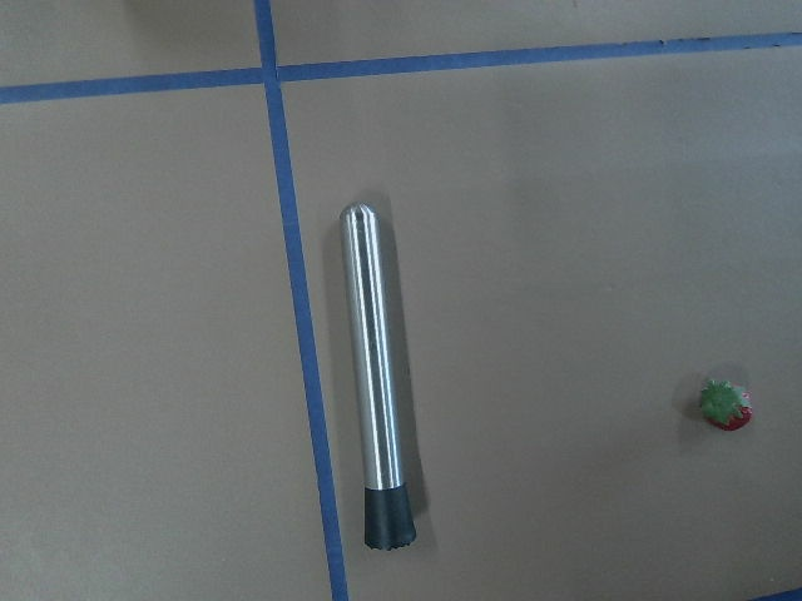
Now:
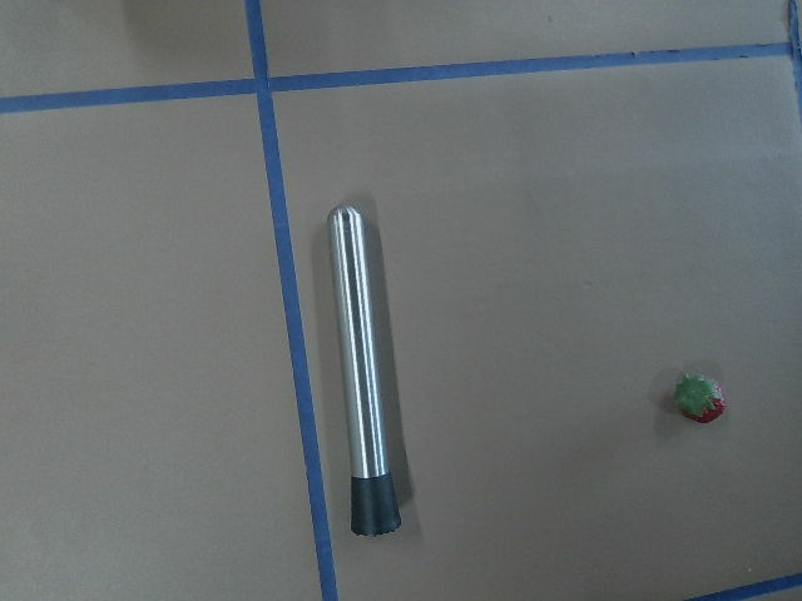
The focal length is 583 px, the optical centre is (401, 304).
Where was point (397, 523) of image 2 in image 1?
[413, 536]
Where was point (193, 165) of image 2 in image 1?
[198, 160]
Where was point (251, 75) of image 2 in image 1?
[258, 64]
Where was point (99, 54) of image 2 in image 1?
[97, 41]
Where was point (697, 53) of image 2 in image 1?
[728, 41]
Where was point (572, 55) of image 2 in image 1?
[597, 43]
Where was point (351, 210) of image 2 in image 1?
[365, 209]
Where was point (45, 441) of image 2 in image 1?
[45, 450]
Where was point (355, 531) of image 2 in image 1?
[368, 544]
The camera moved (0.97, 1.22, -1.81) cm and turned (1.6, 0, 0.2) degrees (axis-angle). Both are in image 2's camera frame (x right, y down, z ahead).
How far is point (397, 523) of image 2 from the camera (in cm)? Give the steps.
In image 1: (413, 536)
Lens distortion: small
With the camera's turn undone = (413, 536) rotated by (-1.6, 0, -0.2) degrees = (414, 555)
Disparity in y = 555 - 523 = 32 px
Pixels from centre = 555 - 304 = 251 px
Depth = (focal length * move down - pixels from centre * move ahead) / disparity = (583 * 1.22 - 251 * (-1.81)) / 32 = (711.26 - (-454.31)) / 32 = 1165.57 / 32 = 36.4 cm
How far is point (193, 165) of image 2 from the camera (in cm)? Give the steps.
In image 1: (198, 160)
Lens distortion: small
With the camera's turn undone = (198, 160) rotated by (-1.6, 0, -0.2) degrees = (199, 178)
Disparity in y = 178 - 165 = 13 px
Pixels from centre = 178 - 304 = -126 px
Depth = (focal length * move down - pixels from centre * move ahead) / disparity = (583 * 1.22 - (-126) * (-1.81)) / 13 = (711.26 - 228.06) / 13 = 483.2 / 13 = 37.2 cm
